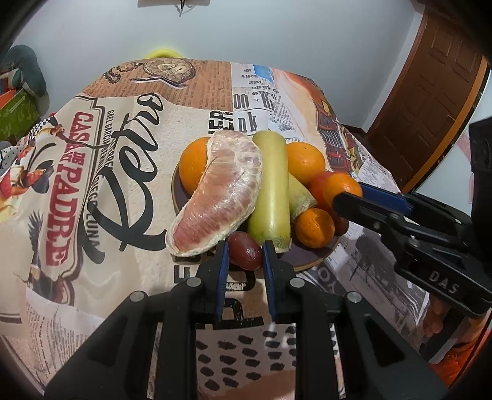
The distance of the dark plate at x=303, y=257 from the peeled pomelo segment at x=224, y=198 is about 3 in.
